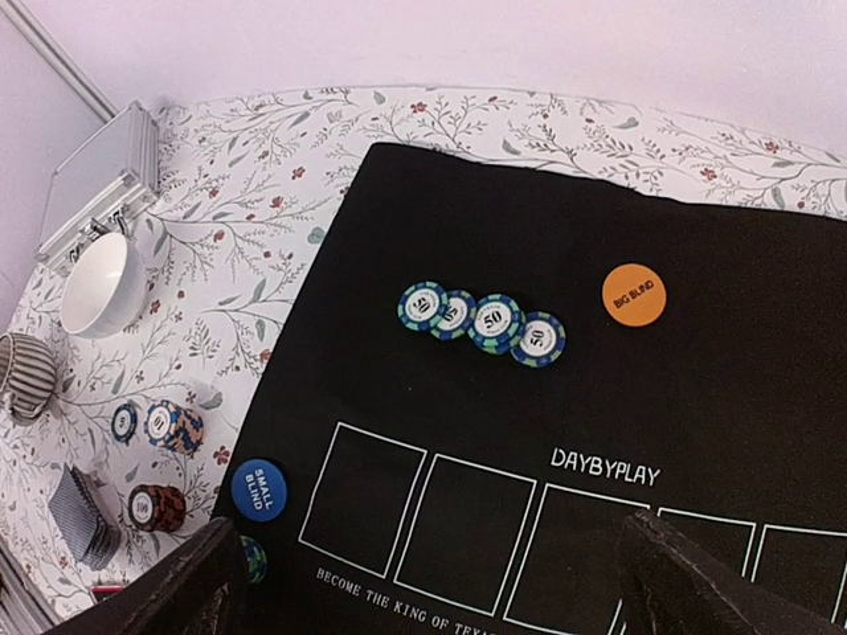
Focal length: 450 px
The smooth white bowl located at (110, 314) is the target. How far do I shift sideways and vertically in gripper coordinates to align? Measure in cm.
left by 30.9, down by 6.8
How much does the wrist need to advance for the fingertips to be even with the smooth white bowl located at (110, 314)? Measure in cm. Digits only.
27.3
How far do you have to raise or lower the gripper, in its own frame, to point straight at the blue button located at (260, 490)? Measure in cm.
down by 16.4
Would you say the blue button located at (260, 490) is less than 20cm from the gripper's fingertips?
No
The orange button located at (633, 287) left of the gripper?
No
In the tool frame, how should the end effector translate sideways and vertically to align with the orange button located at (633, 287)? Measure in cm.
right by 15.1, down by 2.4
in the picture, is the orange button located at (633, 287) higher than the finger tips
Yes
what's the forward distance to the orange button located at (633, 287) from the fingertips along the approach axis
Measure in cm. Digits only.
22.2
